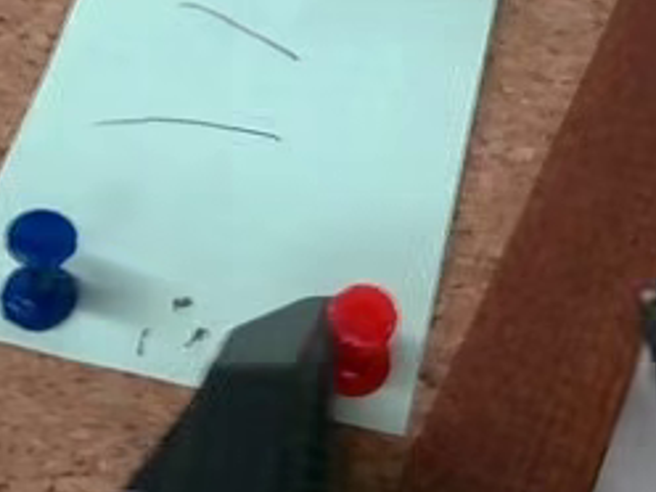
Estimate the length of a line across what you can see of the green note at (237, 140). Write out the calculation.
Real size ≈ 5.0 cm
Endpoints: (39, 94), (456, 192)
Size in the image = √((456 − 39)² + (192 − 94)²) = 428 px
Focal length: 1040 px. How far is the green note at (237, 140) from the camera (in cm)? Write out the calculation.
Depth = focal length × real size / size in the image = 1040 × 5.0 / 428 = 12.1 cm
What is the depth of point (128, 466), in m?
0.099
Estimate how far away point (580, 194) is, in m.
0.120
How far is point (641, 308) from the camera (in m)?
0.111
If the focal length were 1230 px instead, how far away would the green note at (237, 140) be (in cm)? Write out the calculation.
Depth = focal length × real size / size in the image = 1230 × 5.0 / 428 = 14.4 cm
